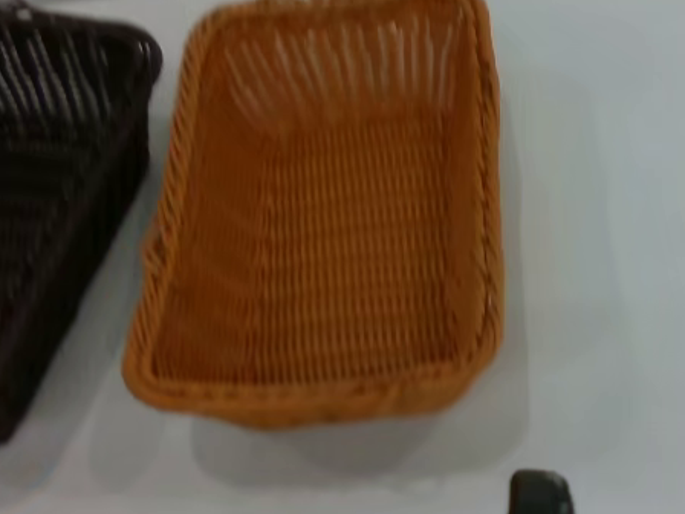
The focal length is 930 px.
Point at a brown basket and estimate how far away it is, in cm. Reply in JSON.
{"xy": [323, 288], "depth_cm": 58.5}
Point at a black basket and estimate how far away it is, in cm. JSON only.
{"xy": [55, 83], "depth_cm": 66.8}
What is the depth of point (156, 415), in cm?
56.1
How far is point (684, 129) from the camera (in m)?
0.626
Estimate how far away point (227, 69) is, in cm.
62.9
